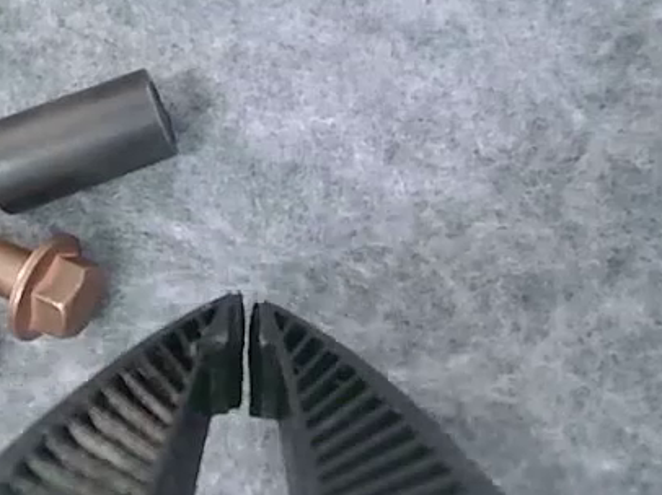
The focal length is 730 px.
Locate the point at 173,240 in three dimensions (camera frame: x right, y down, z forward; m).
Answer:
(-0.031, -0.001, 0.145)

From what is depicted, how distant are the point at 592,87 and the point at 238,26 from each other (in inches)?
2.88

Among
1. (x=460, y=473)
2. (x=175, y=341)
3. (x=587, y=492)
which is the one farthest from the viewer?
(x=587, y=492)

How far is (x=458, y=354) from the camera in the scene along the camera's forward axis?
143 mm

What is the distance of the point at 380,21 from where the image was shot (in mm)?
151

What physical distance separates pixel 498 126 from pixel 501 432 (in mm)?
59

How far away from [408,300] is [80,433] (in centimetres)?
6.9

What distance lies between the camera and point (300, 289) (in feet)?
0.47

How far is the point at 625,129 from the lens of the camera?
147mm

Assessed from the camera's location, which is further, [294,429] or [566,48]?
[566,48]

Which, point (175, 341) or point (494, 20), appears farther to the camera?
point (494, 20)

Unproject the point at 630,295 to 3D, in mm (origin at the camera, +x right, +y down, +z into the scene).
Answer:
(57, 9, 144)

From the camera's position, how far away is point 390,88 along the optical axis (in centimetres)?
14.9

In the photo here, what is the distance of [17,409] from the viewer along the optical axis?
0.14m

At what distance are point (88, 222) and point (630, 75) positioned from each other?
112 millimetres

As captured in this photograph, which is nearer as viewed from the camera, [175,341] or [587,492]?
[175,341]

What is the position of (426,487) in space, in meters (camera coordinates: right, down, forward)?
(0.011, 0.028, 0.090)

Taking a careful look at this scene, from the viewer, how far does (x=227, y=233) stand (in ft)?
0.48

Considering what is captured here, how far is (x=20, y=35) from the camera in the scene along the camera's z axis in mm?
150

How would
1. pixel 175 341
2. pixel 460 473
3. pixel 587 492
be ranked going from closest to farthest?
pixel 460 473, pixel 175 341, pixel 587 492

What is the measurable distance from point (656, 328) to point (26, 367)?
0.395ft

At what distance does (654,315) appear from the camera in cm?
14.4
